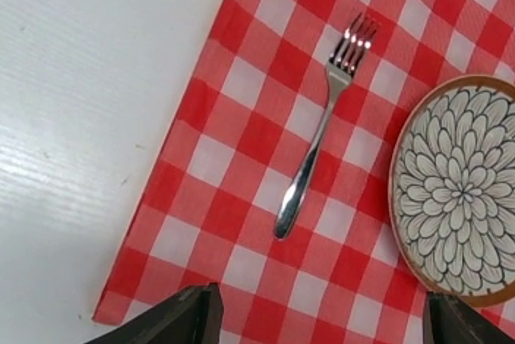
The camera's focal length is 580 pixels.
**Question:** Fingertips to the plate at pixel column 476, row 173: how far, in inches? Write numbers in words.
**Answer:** Seventeen inches

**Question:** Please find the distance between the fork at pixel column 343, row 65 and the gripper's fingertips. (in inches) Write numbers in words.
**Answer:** Fourteen inches

